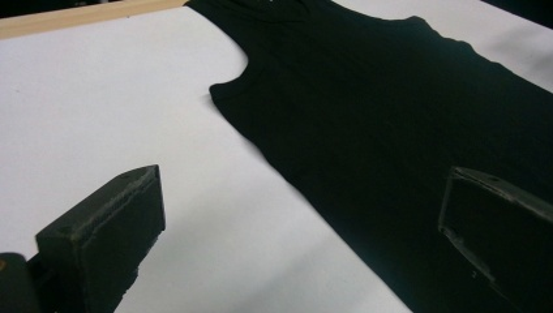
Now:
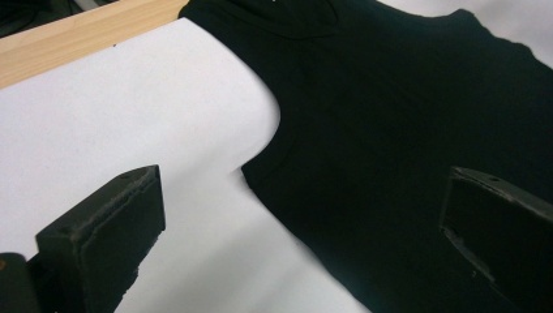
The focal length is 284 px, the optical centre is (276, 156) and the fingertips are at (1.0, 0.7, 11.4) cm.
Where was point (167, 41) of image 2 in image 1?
[170, 17]
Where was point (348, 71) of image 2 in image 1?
[310, 44]
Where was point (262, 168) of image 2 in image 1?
[227, 92]
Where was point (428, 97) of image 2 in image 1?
[374, 65]
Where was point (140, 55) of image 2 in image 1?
[146, 24]
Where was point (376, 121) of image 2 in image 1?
[326, 75]
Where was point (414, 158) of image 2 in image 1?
[353, 98]
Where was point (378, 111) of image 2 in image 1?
[330, 69]
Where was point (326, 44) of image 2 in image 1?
[295, 27]
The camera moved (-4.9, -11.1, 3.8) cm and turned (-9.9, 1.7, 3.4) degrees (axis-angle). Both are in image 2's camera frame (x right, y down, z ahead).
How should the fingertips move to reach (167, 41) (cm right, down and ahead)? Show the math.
Match in image 1: (170, 17)
Lens distortion: small
Without the rotation = (170, 17) rotated by (9.9, -1.7, -3.4) degrees = (137, -45)
Disparity in y = -45 − 41 = -86 px
Pixels from centre = -45 − 156 = -201 px
Depth = (focal length × move down − pixels from centre × move ahead) / disparity = (284 × (-11.1) − (-201) × 3.8) / (-86) = (-3152.4 − (-763.8)) / (-86) = -2388.6 / (-86) = 27.8 cm
Right of the camera ≈ -10.8 cm
Down from the camera ≈ -11.4 cm
From the fingertips = (right, down, depth) − fingertips = (-10.8, -11.4, 27.8) − (1.0, 0.7, 11.4) = (-11.8, -12.1, 16.4) cm
Is that point where the fingertips would close? no
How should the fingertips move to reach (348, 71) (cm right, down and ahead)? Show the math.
Match in image 1: (310, 44)
Lens distortion: small
Without the rotation = (310, 44) rotated by (9.9, -1.7, -3.4) degrees = (295, -19)
Disparity in y = -19 − 71 = -90 px
Pixels from centre = -19 − 156 = -175 px
Depth = (focal length × move down − pixels from centre × move ahead) / disparity = (284 × (-11.1) − (-175) × 3.8) / (-90) = (-3152.4 − (-665)) / (-90) = -2487.4 / (-90) = 27.6 cm
Right of the camera ≈ 7.1 cm
Down from the camera ≈ -8.4 cm
From the fingertips = (right, down, depth) − fingertips = (7.1, -8.4, 27.6) − (1.0, 0.7, 11.4) = (6.1, -9.1, 16.2) cm
Is that point where the fingertips would close? no
